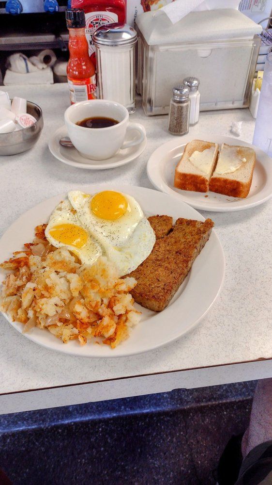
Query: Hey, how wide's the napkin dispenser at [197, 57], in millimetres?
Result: Something like 191 mm.
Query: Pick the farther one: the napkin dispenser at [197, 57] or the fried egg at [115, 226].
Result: The napkin dispenser.
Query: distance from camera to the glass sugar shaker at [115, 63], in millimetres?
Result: About 868 mm.
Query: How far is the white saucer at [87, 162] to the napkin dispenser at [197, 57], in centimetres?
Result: The distance is about 25.9 cm.
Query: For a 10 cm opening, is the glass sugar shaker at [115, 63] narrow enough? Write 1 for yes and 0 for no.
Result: 1
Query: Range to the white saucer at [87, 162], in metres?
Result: Roughly 0.805 m from the viewpoint.
